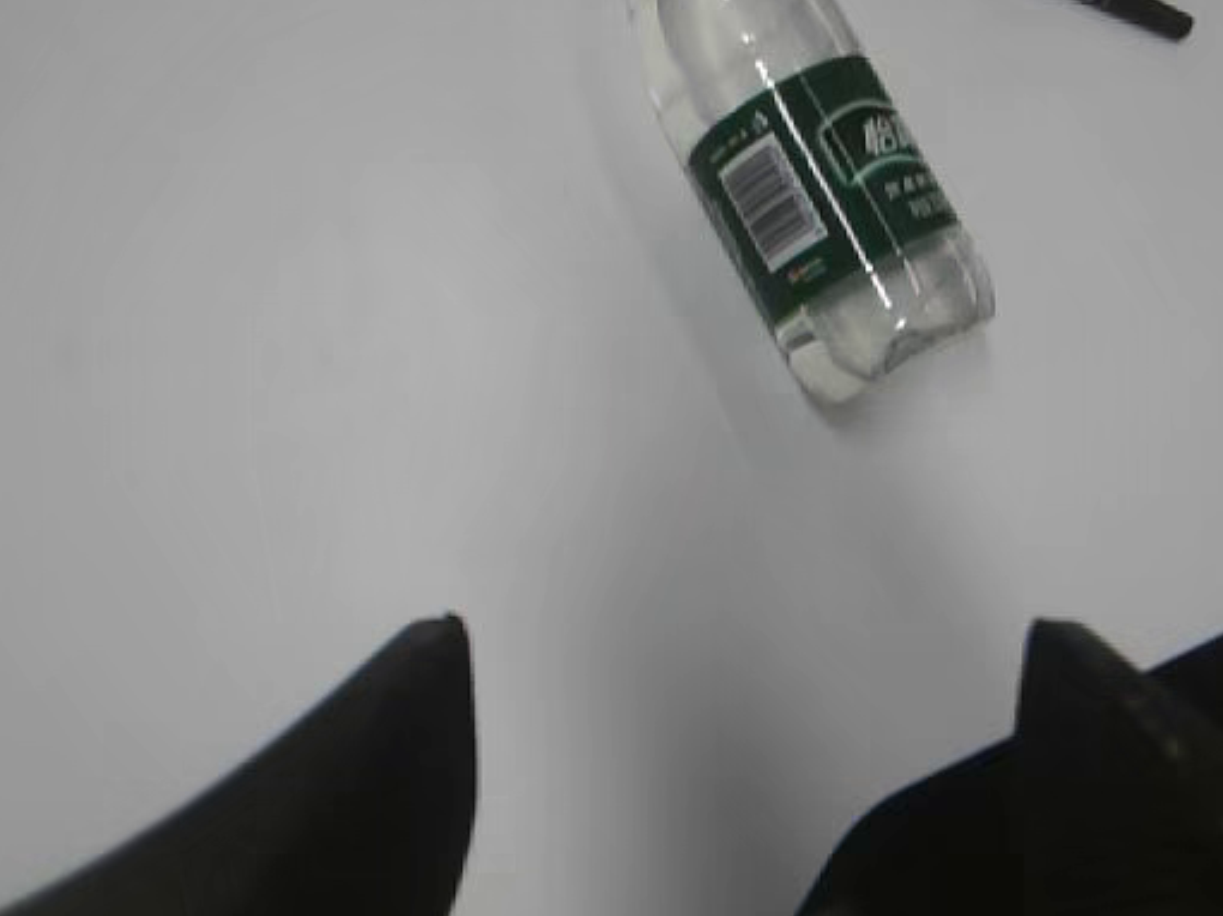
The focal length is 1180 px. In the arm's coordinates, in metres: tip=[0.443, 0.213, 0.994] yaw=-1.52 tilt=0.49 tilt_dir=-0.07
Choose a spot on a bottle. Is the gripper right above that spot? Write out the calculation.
Bottle: at (852, 252)
Going straight down, the gripper lands at: (680, 605)
Offset right in the picture: about 0.042 m
Offset up in the picture: about 0.092 m
Picture right, in the arm's axes = (cos(yaw), sin(yaw)) = (cos(-1.52), sin(-1.52)) = (0.051, -0.999)
Picture up, in the arm's axes = (-sin(yaw), cos(yaw)) = (0.999, 0.051)
Move = offset right * picture right + offset up * picture up = 0.042 * (0.051, -0.999) + 0.092 * (0.999, 0.051) = (0.094, -0.037) m
Target = tip + move = (0.443, 0.213) + (0.094, -0.037) = (0.537, 0.176) m
Length of the move = sqrt(0.094^2 + (-0.037)^2) = 0.101 m
Lined up (within 0.02 m)? 0.101 >= 0.02, so no
